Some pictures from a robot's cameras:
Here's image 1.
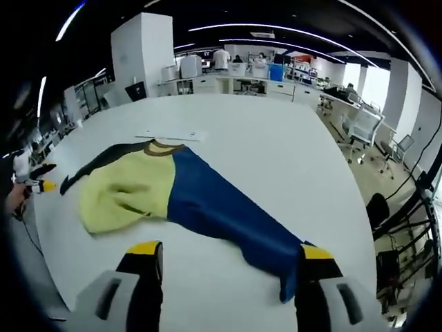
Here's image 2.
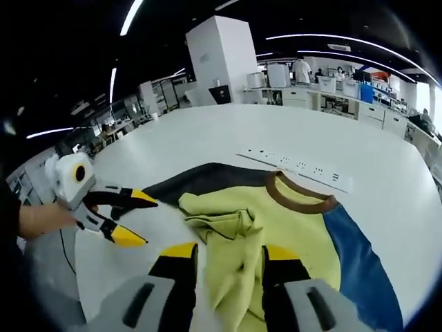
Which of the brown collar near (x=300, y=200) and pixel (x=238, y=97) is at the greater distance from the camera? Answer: It would be pixel (x=238, y=97).
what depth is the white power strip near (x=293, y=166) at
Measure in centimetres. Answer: Depth: 30.6 centimeters.
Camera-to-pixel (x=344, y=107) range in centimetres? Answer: Somewhere near 273.3 centimeters.
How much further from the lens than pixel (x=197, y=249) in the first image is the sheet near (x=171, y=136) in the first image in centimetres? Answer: Close to 24.2 centimeters.
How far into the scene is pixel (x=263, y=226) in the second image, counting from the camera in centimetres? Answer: I'd say 20.3 centimeters.
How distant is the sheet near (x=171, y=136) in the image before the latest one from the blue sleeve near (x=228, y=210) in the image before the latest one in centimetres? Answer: Just about 33.1 centimeters.
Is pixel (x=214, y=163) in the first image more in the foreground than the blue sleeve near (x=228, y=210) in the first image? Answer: No
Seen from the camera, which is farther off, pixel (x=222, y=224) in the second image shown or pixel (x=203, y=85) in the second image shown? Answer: Pixel (x=203, y=85) in the second image shown is more distant.
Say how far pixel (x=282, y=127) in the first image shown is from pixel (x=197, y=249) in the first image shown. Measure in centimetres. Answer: ~45.7 centimeters
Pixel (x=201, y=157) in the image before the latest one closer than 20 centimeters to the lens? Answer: No
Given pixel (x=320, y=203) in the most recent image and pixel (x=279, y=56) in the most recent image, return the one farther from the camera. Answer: Pixel (x=279, y=56) in the most recent image is the farther one.
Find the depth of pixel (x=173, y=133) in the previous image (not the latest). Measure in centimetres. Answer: I'd estimate 44.4 centimeters.
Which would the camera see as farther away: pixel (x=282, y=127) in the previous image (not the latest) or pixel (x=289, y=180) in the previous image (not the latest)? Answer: The more distant is pixel (x=282, y=127) in the previous image (not the latest).
